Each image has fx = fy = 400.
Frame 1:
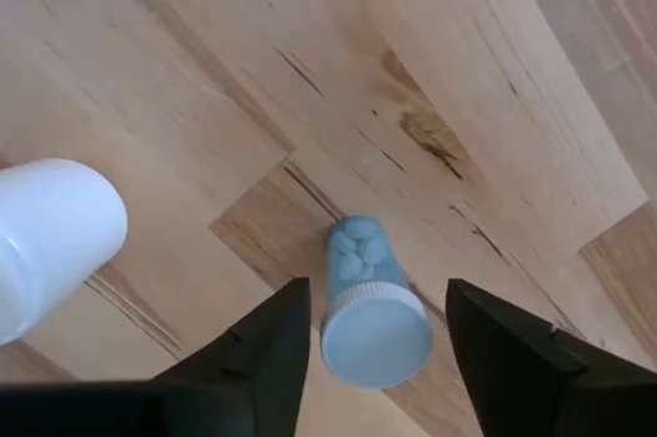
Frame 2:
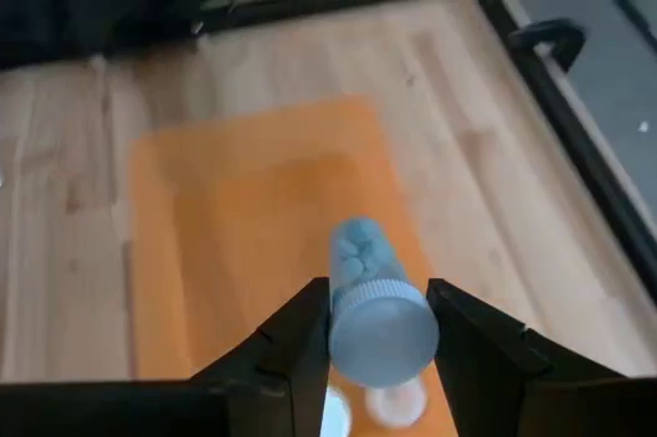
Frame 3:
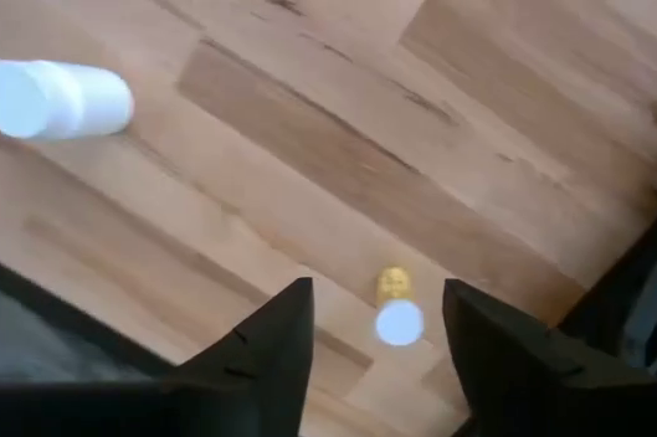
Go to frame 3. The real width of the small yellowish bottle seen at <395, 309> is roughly 0.022 m.
